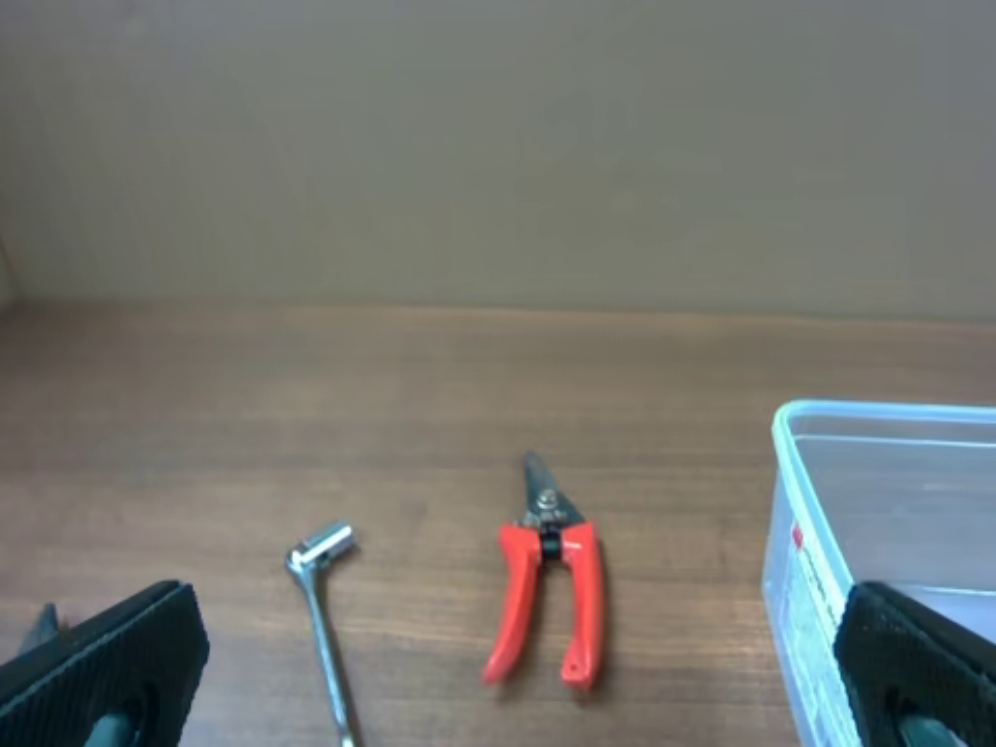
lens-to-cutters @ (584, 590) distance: 311 millimetres
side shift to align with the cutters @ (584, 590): 28 millimetres right
